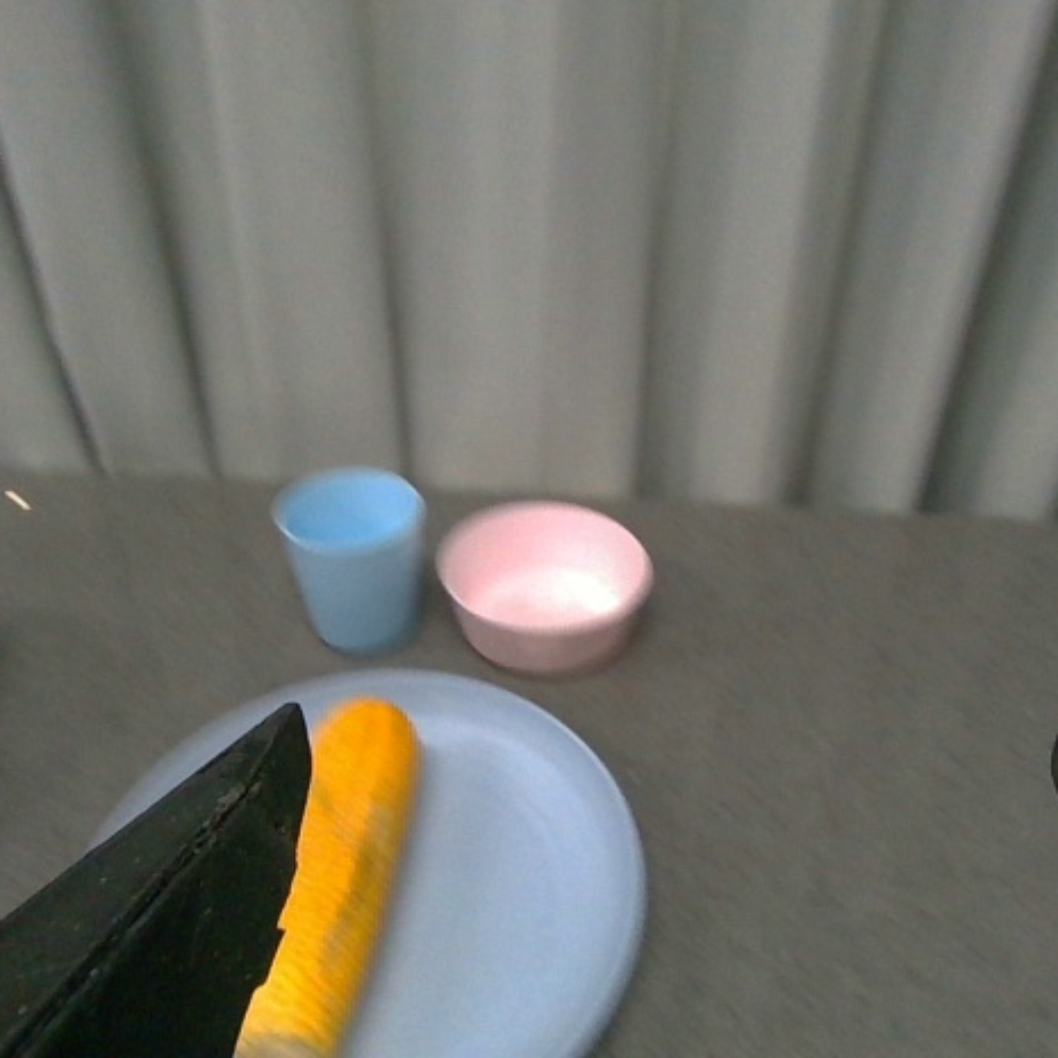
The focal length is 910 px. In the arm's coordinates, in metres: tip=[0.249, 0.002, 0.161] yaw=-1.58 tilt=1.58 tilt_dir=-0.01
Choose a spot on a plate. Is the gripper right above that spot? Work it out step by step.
Plate: at (510, 943)
Going straight down, the gripper lands: below the image
Offset right in the image ≈ -0.040 m
Offset up in the image ≈ 0.161 m
Image right, in the arm's axes = (cos(yaw), sin(yaw)) = (cos(-1.58), sin(-1.58)) = (-0.009, -1.000)
Image up, in the arm's axes = (-sin(yaw), cos(yaw)) = (1.000, -0.009)
Move = offset right * image right + offset up * image up = -0.040 * (-0.009, -1.000) + 0.161 * (1.000, -0.009) = (0.161, 0.039) m
Goal = tip + move = (0.249, 0.002) + (0.161, 0.039) = (0.410, 0.041) m
Length of the move = sqrt(0.161^2 + 0.039^2) = 0.166 m
Lined up (within 0.02 m)? 0.166 >= 0.02, so no
